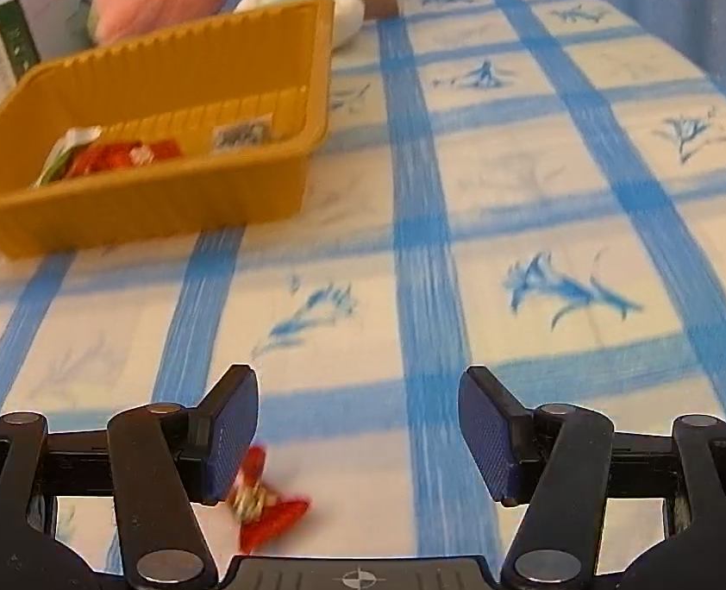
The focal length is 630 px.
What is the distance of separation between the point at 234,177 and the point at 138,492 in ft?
0.918

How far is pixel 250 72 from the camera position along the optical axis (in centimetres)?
47.6

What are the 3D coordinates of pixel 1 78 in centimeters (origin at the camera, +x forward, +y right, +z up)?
(56.7, -37.7, 21.6)

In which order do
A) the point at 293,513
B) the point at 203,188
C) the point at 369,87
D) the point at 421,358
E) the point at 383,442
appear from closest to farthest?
the point at 293,513 → the point at 383,442 → the point at 421,358 → the point at 203,188 → the point at 369,87

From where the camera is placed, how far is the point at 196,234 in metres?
0.377

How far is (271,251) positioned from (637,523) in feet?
0.776

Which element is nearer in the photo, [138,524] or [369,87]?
[138,524]

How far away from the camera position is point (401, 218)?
352mm

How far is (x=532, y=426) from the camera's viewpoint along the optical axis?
0.098 meters

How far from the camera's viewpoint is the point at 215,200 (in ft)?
1.155

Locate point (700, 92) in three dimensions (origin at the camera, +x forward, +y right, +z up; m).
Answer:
(0.389, 0.236, 0.135)

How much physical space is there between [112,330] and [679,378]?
27.5cm

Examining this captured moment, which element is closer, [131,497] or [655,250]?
[131,497]

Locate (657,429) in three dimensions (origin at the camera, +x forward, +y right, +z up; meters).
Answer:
(0.222, 0.110, -0.053)

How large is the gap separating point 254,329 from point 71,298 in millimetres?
128

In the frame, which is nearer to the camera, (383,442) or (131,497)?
(131,497)

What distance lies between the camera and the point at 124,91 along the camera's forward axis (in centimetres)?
48.7

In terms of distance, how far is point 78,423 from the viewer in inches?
11.05

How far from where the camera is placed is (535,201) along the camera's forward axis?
341mm

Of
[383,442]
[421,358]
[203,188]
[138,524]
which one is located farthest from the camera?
[203,188]

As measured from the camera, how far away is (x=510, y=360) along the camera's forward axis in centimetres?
26.4

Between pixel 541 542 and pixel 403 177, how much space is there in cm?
33.1

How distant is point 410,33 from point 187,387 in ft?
1.343
